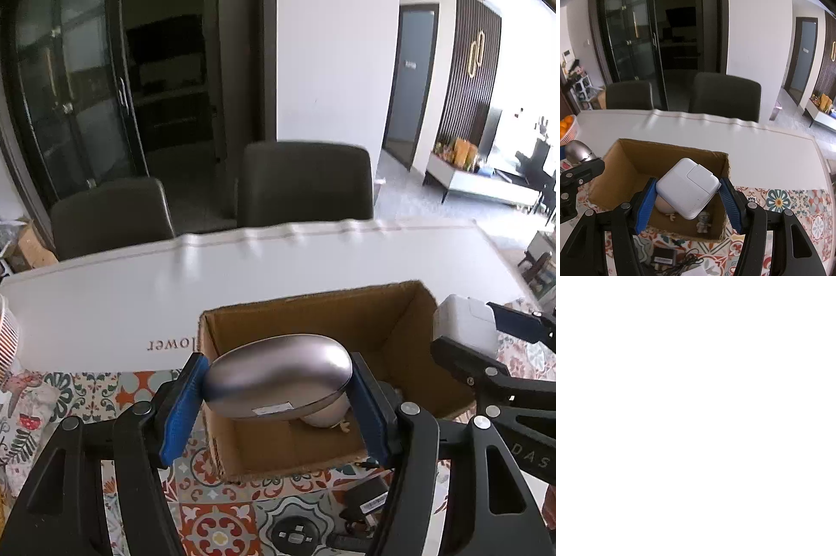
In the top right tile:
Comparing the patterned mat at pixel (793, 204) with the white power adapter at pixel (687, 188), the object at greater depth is the patterned mat.
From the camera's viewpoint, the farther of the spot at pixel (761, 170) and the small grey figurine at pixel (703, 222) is the spot at pixel (761, 170).
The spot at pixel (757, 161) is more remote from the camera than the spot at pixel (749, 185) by 5.4 centimeters.
